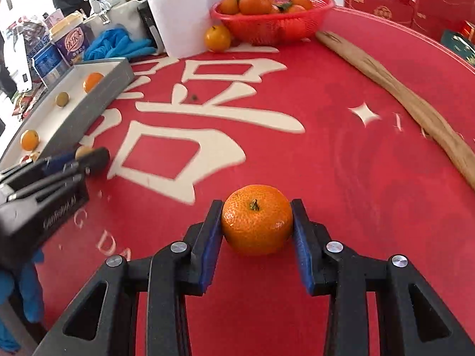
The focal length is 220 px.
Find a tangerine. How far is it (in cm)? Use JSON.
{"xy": [257, 222], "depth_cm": 9.3}
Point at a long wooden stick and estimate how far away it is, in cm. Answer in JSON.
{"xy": [433, 123], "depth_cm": 14.4}
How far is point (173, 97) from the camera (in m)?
0.216
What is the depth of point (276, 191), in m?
0.108
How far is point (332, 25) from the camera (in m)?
0.290
